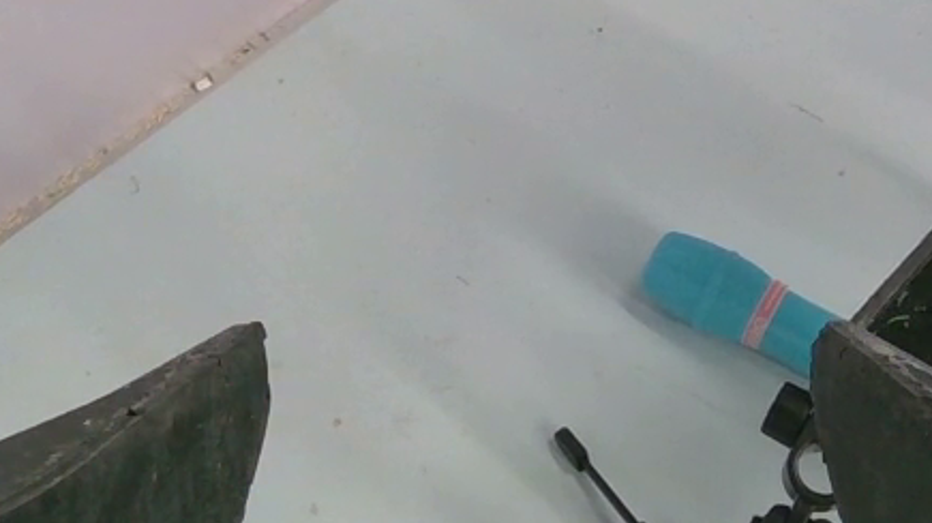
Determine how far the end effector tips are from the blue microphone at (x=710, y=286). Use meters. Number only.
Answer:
0.335
